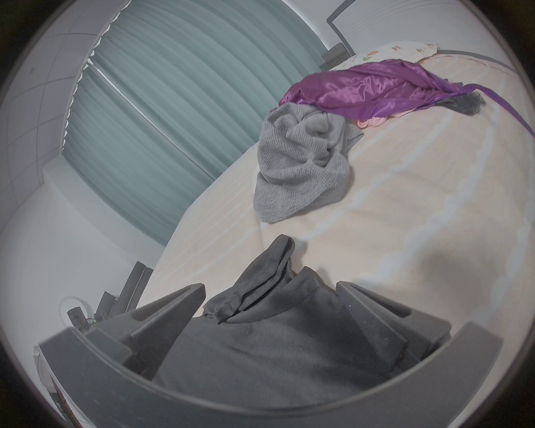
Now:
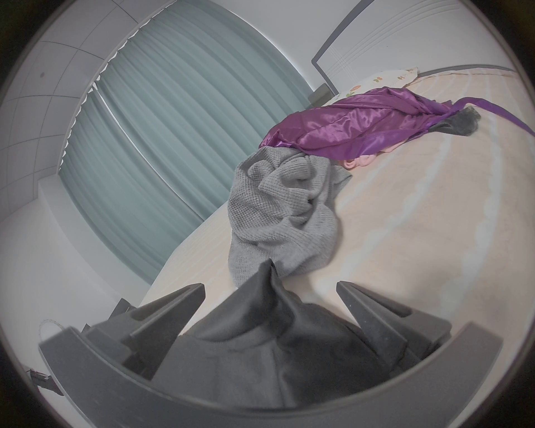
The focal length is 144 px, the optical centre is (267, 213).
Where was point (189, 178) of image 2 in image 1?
[198, 139]
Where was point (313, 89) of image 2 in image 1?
[328, 48]
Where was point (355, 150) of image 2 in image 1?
[368, 112]
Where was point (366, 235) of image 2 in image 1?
[371, 178]
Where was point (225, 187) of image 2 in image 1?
[235, 146]
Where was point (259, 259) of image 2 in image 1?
[283, 196]
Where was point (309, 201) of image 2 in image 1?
[328, 149]
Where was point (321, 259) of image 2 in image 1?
[337, 192]
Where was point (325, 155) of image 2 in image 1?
[341, 114]
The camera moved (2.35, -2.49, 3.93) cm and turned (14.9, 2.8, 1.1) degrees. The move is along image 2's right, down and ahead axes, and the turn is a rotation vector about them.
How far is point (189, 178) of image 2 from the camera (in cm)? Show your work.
In image 1: (198, 139)
Lens distortion: too large to triangulate
Estimated depth: about 131.9 cm
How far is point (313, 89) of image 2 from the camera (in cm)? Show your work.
In image 1: (328, 48)
Lens distortion: too large to triangulate
Estimated depth: about 112.9 cm
